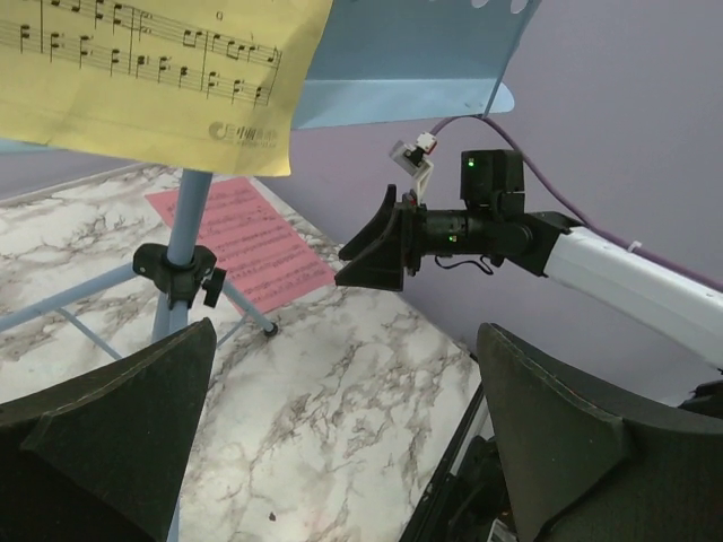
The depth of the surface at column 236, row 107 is 7 inches.
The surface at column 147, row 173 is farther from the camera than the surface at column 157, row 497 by 27 inches.
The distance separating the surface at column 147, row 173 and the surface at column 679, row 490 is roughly 34 inches.
